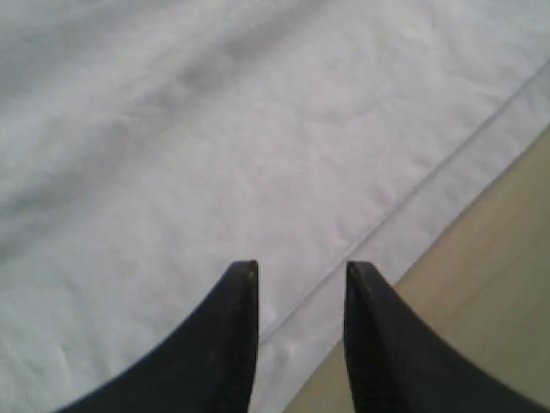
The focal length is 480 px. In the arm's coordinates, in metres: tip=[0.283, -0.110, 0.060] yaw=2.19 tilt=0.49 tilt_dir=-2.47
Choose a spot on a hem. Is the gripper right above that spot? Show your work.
Hem: at (459, 179)
Going straight down, the gripper lands at: (309, 272)
Offset right in the image: about 0.061 m
Offset up in the image: about 0.037 m
Image right, in the arm's axes = (cos(yaw), sin(yaw)) = (cos(2.19), sin(2.19)) = (-0.580, 0.814)
Image up, in the arm's axes = (-sin(yaw), cos(yaw)) = (-0.814, -0.580)
Move = offset right * image right + offset up * image up = 0.061 * (-0.580, 0.814) + 0.037 * (-0.814, -0.580) = (-0.065, 0.028) m
Target = tip + move = (0.283, -0.110) + (-0.065, 0.028) = (0.218, -0.082) m
Distance to move = sqrt((-0.065)^2 + 0.028^2) = 0.071 m
Lined up (within 0.02 m)? 0.071 >= 0.02, so no
